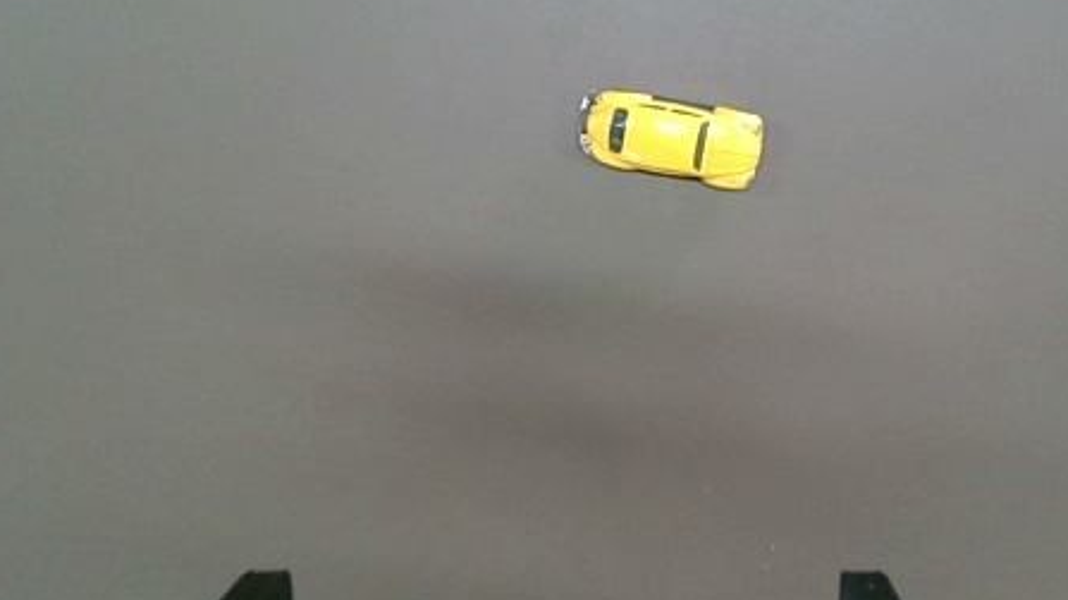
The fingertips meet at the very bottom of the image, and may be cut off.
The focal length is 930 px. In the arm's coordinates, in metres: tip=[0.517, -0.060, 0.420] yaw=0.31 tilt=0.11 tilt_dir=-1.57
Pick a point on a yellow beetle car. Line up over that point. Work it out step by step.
Yellow beetle car: at (629, 132)
Going straight down, the gripper lands at: (635, 204)
Gap right in the image: about -0.002 m
Gap up in the image: about 0.048 m
Image right, in the arm's axes = (cos(yaw), sin(yaw)) = (cos(0.31), sin(0.31)) = (0.952, 0.305)
Image up, in the arm's axes = (-sin(yaw), cos(yaw)) = (-0.305, 0.952)
Move = gap right * image right + gap up * image up = -0.002 * (0.952, 0.305) + 0.048 * (-0.305, 0.952) = (-0.017, 0.045) m
New position = tip + move = (0.517, -0.060) + (-0.017, 0.045) = (0.500, -0.015) m
Length of the move = sqrt((-0.017)^2 + 0.045^2) = 0.048 m
Lined up before the move (within 0.02 m)? 0.048 >= 0.02, so no
